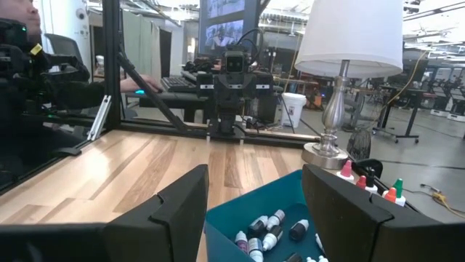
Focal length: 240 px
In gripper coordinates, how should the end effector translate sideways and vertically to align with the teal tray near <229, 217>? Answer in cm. left 1.5 and down 17.1
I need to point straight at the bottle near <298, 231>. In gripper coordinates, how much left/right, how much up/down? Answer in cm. right 8.8 and down 20.9
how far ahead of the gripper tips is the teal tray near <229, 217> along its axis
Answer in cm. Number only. 17.0
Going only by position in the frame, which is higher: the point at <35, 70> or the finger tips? the point at <35, 70>
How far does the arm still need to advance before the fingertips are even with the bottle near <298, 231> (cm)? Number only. 18.4
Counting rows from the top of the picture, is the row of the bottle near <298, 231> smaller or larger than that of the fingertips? larger
